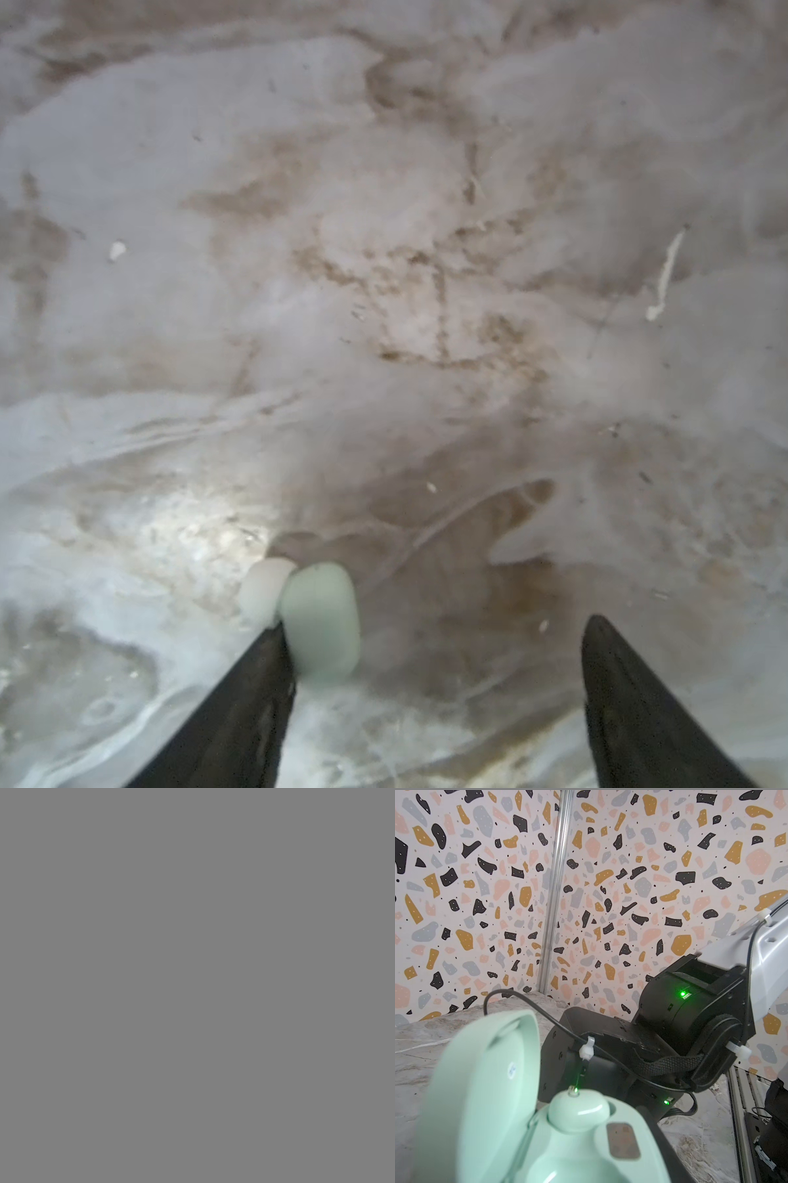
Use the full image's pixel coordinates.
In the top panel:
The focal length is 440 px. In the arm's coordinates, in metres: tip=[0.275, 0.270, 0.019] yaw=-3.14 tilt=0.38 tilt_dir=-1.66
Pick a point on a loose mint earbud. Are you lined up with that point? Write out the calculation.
Loose mint earbud: pixel (320, 621)
Going straight down, the gripper lands at: (436, 627)
Gap right in the image ≈ -0.024 m
Gap up in the image ≈ 0.005 m
Image right, in the arm's axes = (cos(yaw), sin(yaw)) = (cos(-3.14), sin(-3.14)) = (-1.000, -0.002)
Image up, in the arm's axes = (-sin(yaw), cos(yaw)) = (0.002, -1.000)
Move = gap right · image right + gap up · image up = -0.024 · (-1.000, -0.002) + 0.005 · (0.002, -1.000) = (0.024, -0.005) m
New position = tip + move = (0.275, 0.270) + (0.024, -0.005) = (0.299, 0.265) m
Length of the move = √(0.024² + (-0.005)²) = 0.025 m
Lined up (within 0.02 m)? 0.025 ≥ 0.02, so no
